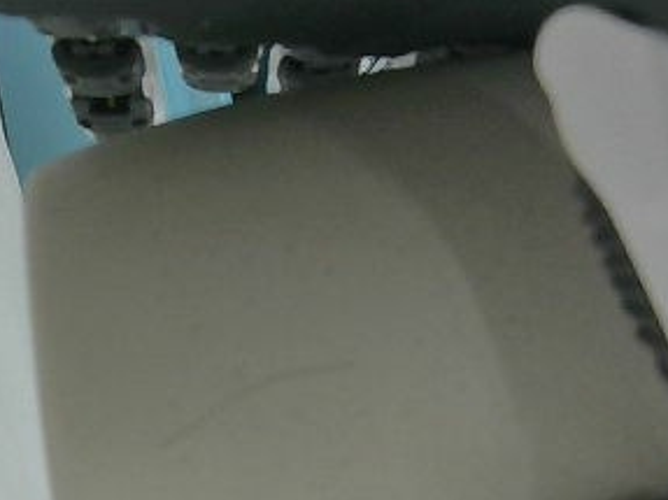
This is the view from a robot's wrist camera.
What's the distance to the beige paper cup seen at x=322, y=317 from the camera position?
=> 11.7 centimeters
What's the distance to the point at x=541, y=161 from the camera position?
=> 11.6 centimeters
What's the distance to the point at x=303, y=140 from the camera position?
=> 12.5 centimeters
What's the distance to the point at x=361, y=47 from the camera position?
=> 10.5 centimeters
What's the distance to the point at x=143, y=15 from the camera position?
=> 9.3 centimeters
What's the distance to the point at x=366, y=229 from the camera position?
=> 11.8 centimeters
